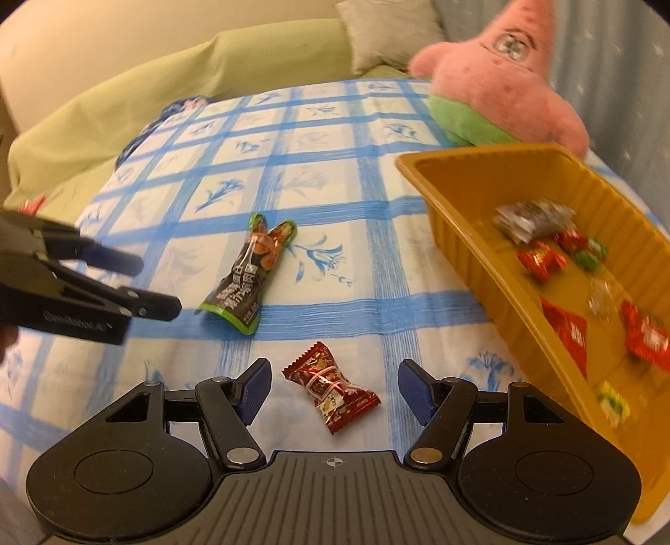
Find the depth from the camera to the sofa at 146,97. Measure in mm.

Looks like 1130 millimetres.

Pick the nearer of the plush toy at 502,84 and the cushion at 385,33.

the plush toy

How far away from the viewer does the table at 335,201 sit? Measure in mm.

Somewhere near 299 millimetres.

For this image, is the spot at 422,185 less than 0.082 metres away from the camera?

no

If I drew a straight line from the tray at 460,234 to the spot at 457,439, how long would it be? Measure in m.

roughly 0.125 metres

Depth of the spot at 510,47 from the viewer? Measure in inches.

Depth: 9.2 inches.

